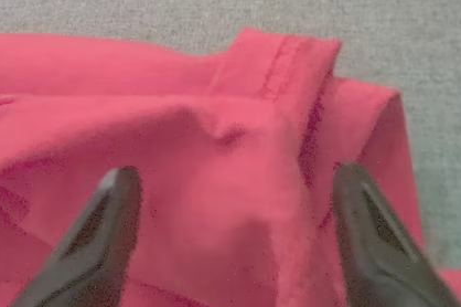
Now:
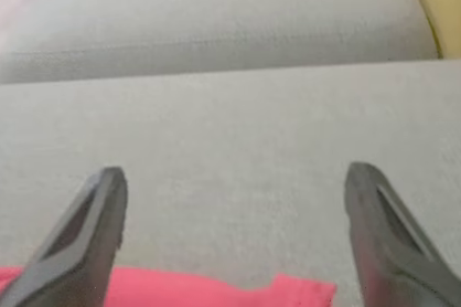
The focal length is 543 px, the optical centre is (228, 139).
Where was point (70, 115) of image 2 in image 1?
out of view
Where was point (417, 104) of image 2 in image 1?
out of view
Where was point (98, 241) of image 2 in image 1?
on the gripper
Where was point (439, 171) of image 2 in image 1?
out of view
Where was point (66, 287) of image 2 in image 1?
on the gripper
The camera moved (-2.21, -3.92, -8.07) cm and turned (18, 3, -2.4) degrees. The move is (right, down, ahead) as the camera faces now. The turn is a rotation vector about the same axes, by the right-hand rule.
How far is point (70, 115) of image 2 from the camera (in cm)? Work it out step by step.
In image 1: out of view, so can't triangulate
Depth by eye ~ 42.7 cm
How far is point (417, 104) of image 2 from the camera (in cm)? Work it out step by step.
In image 1: out of view, so can't triangulate
Depth by eye ~ 38.1 cm
